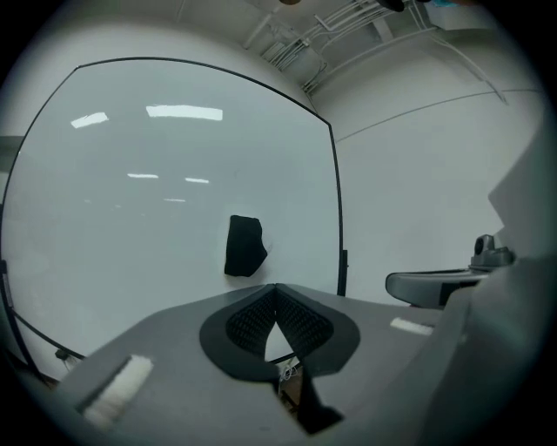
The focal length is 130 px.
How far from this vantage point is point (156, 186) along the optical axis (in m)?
0.18

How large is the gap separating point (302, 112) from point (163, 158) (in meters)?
0.48

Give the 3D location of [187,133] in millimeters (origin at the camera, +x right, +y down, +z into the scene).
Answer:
(-188, -186, 214)

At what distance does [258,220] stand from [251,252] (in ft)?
0.21

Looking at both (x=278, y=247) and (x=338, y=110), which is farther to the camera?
(x=338, y=110)

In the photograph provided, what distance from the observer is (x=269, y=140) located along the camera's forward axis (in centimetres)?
31.9

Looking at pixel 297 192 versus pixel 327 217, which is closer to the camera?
pixel 297 192

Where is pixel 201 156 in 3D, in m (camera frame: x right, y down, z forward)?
(-0.153, -0.133, 0.229)

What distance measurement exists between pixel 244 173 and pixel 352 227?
0.93m

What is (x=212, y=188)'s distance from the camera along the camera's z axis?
23.8cm

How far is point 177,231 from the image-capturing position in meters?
0.20

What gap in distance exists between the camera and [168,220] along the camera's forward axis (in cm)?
19.1

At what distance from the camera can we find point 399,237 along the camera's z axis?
26.18 inches

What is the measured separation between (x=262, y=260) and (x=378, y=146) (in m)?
1.19

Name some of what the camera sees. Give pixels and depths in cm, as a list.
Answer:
- eraser (244, 246): 22.7 cm

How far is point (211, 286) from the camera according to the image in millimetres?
217

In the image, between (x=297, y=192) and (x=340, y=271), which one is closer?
(x=297, y=192)

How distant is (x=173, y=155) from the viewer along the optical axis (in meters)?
0.20
